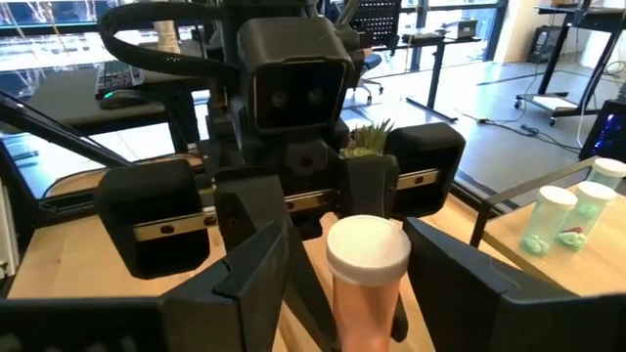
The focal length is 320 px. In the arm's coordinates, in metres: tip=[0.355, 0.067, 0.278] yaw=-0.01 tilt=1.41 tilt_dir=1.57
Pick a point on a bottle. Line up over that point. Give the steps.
Bottle: at (367, 256)
Going straight down, the gripper lands at: (350, 230)
Offset right in the image ≈ 0.004 m
Offset up in the image ≈ -0.014 m
Image right, in the arm's axes = (cos(yaw), sin(yaw)) = (cos(-0.01), sin(-0.01)) = (1.000, -0.010)
Image up, in the arm's axes = (-sin(yaw), cos(yaw)) = (0.010, 1.000)
Move = offset right · image right + offset up · image up = 0.004 · (1.000, -0.010) + (-0.014) · (0.010, 1.000) = (0.004, -0.014) m
Goal = tip + move = (0.355, 0.067) + (0.004, -0.014) = (0.359, 0.053) m
Distance to move = √(0.004² + (-0.014)²) = 0.015 m
Lined up already (within 0.02 m)? 0.015 < 0.02, so yes
